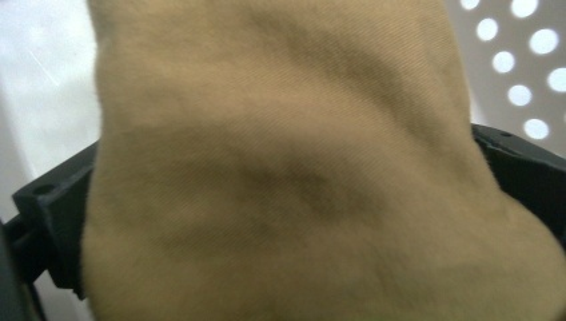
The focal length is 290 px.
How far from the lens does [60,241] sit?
62 millimetres

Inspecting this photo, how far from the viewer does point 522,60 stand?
0.363 ft

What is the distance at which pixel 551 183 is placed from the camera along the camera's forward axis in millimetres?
68

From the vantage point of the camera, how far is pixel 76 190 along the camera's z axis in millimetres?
65

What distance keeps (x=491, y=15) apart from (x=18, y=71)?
7.61 inches

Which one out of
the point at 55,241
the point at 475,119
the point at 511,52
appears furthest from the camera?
the point at 475,119

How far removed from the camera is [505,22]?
111 mm

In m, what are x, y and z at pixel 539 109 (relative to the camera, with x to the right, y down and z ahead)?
(0.100, -0.020, 0.112)

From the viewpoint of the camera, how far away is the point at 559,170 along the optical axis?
0.067 m

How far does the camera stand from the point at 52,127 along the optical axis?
118mm

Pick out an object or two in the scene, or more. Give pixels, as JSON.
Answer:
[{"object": "cloth", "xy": [287, 166]}]

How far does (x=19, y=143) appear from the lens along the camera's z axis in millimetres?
115

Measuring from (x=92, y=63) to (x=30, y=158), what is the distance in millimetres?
46

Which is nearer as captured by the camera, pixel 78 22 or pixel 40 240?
pixel 40 240

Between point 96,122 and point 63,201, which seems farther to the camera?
point 96,122

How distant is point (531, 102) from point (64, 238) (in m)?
0.159

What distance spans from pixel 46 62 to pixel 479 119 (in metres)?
0.193

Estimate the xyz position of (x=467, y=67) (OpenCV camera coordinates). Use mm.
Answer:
(85, -43, 133)
